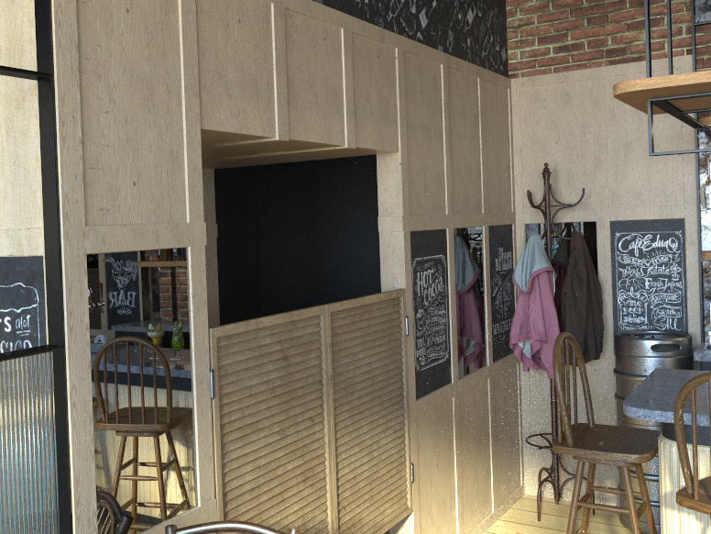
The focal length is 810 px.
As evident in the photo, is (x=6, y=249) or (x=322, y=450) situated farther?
(x=322, y=450)

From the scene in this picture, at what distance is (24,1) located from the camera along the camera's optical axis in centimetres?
195

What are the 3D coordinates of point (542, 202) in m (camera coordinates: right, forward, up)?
(1.04, 4.66, 0.37)

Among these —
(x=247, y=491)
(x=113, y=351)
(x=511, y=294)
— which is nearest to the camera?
(x=113, y=351)

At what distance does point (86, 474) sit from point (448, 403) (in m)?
2.39

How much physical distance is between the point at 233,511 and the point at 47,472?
30.1 inches

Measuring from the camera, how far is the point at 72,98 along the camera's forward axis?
6.37ft

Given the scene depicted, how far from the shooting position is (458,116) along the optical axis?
4240mm

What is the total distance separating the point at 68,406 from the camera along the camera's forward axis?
1945 millimetres

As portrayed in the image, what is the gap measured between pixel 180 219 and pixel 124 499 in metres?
0.79

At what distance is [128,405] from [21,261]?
48 cm

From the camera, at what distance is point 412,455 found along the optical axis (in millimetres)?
3700

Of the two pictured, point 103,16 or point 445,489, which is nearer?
point 103,16

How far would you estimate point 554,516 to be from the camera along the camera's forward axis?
474 centimetres

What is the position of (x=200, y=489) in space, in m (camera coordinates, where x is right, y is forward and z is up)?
(-0.46, 2.39, -0.66)

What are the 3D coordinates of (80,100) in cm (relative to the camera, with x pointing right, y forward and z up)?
(-69, 196, 42)

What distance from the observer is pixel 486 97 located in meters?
4.62

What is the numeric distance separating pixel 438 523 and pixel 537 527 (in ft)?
2.86

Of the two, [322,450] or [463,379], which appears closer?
[322,450]

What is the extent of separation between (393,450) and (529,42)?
2.68m

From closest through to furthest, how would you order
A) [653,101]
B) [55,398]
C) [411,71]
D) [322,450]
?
[55,398] < [322,450] < [653,101] < [411,71]

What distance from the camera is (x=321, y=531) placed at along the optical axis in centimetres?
302

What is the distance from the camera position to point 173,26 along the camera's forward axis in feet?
7.50
